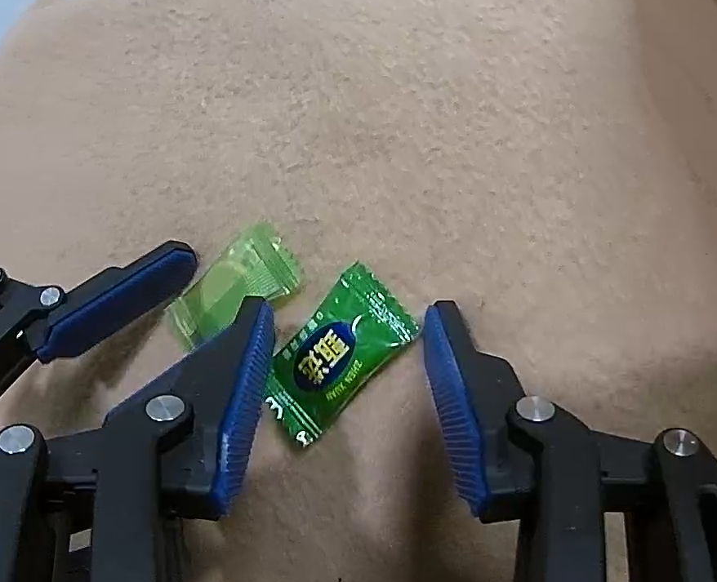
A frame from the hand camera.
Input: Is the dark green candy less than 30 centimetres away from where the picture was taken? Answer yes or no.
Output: Yes
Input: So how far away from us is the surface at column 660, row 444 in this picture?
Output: 7.1 centimetres
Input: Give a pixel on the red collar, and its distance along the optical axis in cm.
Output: Not in frame
